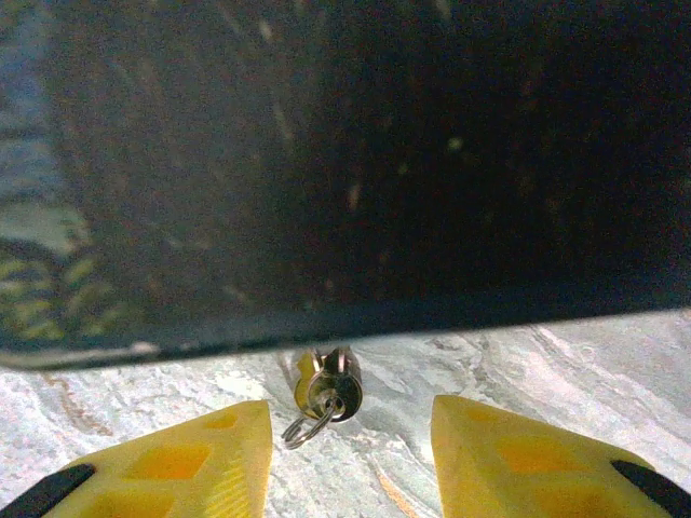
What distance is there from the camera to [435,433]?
0.091 m

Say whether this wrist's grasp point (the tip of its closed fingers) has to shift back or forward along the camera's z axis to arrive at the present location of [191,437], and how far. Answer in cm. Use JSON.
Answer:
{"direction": "back", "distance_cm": 2.0}

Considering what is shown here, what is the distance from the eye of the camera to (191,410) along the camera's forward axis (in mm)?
115

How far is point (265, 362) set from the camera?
109mm

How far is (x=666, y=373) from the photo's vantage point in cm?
9.5

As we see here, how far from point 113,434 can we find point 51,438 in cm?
2.1

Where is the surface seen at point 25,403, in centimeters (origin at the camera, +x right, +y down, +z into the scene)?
(-9.5, 4.3, 12.3)

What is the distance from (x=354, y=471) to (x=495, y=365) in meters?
0.046

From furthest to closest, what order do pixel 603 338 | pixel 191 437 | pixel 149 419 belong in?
pixel 149 419 > pixel 603 338 > pixel 191 437

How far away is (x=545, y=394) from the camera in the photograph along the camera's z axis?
0.327 ft

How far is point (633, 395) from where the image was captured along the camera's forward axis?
9.6 cm

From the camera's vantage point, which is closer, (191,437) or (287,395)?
(191,437)

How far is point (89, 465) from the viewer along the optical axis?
65 mm

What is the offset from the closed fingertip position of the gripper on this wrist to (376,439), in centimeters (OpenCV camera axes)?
(0.6, 1.1, 1.4)

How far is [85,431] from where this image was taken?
12.1cm

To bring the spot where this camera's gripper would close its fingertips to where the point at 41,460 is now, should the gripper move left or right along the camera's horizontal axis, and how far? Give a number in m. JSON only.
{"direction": "left", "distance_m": 0.092}

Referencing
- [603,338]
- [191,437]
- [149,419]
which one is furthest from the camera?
[149,419]

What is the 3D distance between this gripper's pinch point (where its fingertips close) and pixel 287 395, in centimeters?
2.3

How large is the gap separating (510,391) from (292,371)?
0.177 feet

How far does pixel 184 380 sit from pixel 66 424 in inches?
1.62

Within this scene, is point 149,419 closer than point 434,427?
No

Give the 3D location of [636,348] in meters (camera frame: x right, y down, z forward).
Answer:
(0.066, 0.020, 0.095)

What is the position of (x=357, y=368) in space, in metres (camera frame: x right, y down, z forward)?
(0.003, 0.028, 0.105)

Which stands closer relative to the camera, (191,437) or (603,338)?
(191,437)

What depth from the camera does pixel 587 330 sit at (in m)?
0.096

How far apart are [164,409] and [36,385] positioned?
41 millimetres
